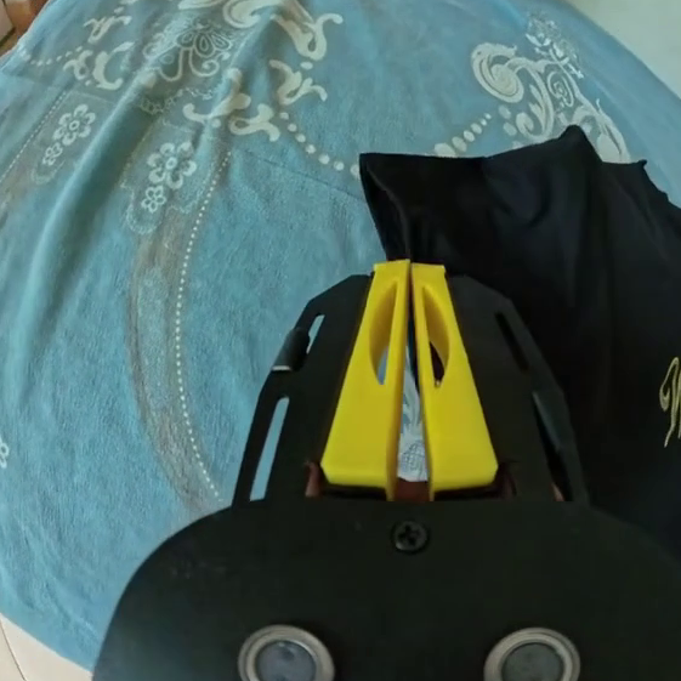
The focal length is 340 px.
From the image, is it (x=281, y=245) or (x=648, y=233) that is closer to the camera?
(x=281, y=245)

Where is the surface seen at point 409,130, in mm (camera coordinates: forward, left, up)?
(273, -59, 195)

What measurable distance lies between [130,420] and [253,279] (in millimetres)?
137

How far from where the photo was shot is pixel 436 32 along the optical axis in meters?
0.29

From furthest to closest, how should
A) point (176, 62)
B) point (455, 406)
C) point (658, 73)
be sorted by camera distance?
point (658, 73), point (176, 62), point (455, 406)

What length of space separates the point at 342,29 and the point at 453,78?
0.14 meters

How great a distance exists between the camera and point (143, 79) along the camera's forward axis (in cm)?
22.5

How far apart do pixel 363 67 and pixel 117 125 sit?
0.791 feet

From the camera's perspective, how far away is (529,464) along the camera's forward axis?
2.41 inches

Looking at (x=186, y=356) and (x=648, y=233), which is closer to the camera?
(x=186, y=356)

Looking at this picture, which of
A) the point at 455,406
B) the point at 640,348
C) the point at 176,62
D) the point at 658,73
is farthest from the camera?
the point at 658,73

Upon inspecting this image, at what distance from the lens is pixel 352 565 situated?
51mm

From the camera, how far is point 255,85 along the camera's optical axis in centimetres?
24.9

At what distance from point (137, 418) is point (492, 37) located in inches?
22.52

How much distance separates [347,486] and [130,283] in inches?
9.29

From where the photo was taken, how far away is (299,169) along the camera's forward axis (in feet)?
0.83

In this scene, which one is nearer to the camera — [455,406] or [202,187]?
[455,406]

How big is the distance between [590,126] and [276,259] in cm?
45.1

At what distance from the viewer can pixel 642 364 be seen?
29.3cm

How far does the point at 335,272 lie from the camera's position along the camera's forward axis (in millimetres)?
255

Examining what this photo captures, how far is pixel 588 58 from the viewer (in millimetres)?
329

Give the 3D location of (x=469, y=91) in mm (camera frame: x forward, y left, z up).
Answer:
(289, -133, 272)

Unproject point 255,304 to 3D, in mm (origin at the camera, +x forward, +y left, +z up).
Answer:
(245, 62, 25)
